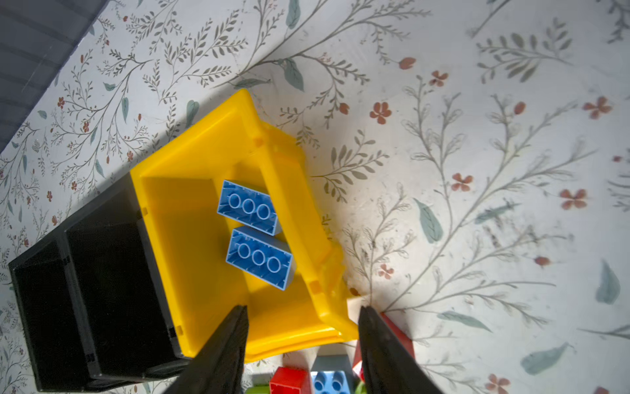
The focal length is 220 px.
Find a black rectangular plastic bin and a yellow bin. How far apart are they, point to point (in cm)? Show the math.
Black rectangular plastic bin: at (99, 285), depth ~ 22.8 cm
Yellow bin: at (230, 146), depth ~ 18.8 cm
Offset across the image ~ 19.6 cm
Depth offset = 22.8 - 18.8 = 4.0 cm
Distance = sqrt(offset across the image**2 + depth offset**2) = sqrt(19.6**2 + 4.0**2) = 20.0 cm
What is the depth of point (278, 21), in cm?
21.8
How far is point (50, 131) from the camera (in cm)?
36.4
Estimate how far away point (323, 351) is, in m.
0.210
